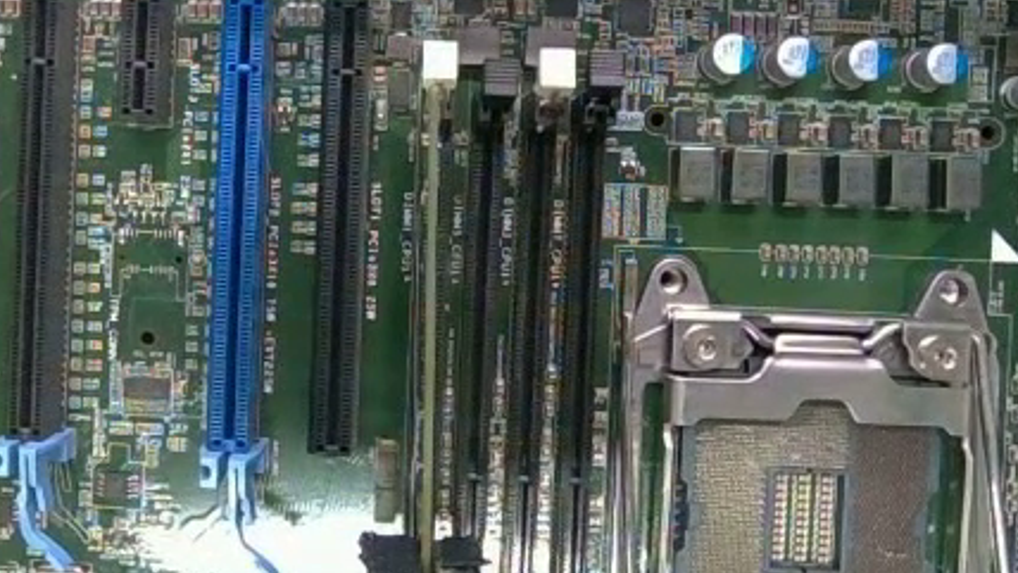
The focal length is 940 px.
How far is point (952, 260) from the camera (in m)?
0.188
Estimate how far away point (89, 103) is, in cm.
19.4
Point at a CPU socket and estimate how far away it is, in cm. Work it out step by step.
Position in the image: (807, 502)
Opposite edges: (613, 492), (1005, 512)
Span in the image = √((1005 - 613)² + (512 - 492)²) = 393 px
True span ≈ 7.7 cm
Distance = focal length × true span / span in the image = 940 × 7.7 / 393 = 18.4 cm
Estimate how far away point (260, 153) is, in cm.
18.7
